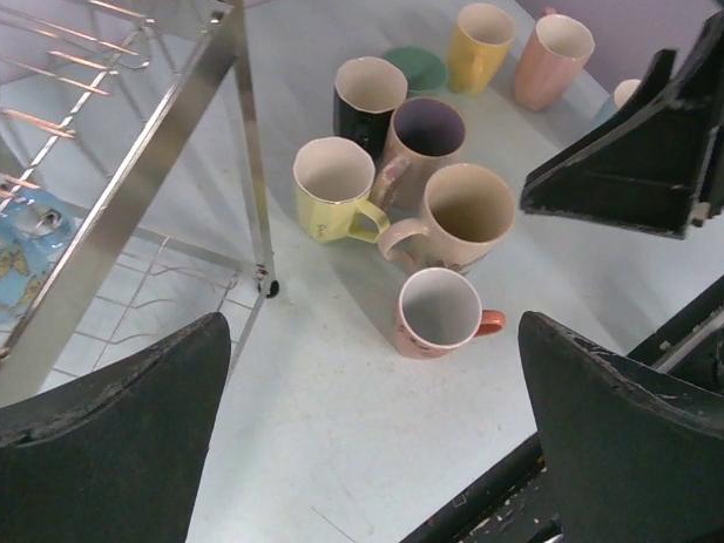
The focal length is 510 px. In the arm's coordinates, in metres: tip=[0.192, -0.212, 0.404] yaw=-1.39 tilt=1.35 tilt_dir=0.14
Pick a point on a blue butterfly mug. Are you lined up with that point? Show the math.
Blue butterfly mug: pixel (2, 264)
Going straight down, the gripper lands at: (312, 459)
Gap right in the image ≈ -0.262 m
Gap up in the image ≈ 0.132 m
Image right, in the arm's axes = (cos(yaw), sin(yaw)) = (cos(-1.39), sin(-1.39)) = (0.180, -0.984)
Image up, in the arm's axes = (-sin(yaw), cos(yaw)) = (0.984, 0.180)
Move = gap right × image right + gap up × image up = -0.262 × (0.180, -0.984) + 0.132 × (0.984, 0.180) = (0.083, 0.282) m
Goal = tip + move = (0.192, -0.212) + (0.083, 0.282) = (0.275, 0.070) m
Distance to move = √(0.083² + 0.282²) = 0.294 m
Lined up (within 0.02 m)? 0.294 ≥ 0.02, so no
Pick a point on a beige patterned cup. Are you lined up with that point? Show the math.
Beige patterned cup: pixel (462, 223)
Going straight down, the gripper lands at: (312, 459)
Gap right in the image ≈ 0.147 m
Gap up in the image ≈ 0.233 m
Image right, in the arm's axes = (cos(yaw), sin(yaw)) = (cos(-1.39), sin(-1.39)) = (0.180, -0.984)
Image up, in the arm's axes = (-sin(yaw), cos(yaw)) = (0.984, 0.180)
Move = gap right × image right + gap up × image up = 0.147 × (0.180, -0.984) + 0.233 × (0.984, 0.180) = (0.256, -0.103) m
Goal = tip + move = (0.192, -0.212) + (0.256, -0.103) = (0.448, -0.315) m
Distance to move = √(0.256² + (-0.103)²) = 0.276 m
Lined up (within 0.02 m)? 0.276 ≥ 0.02, so no
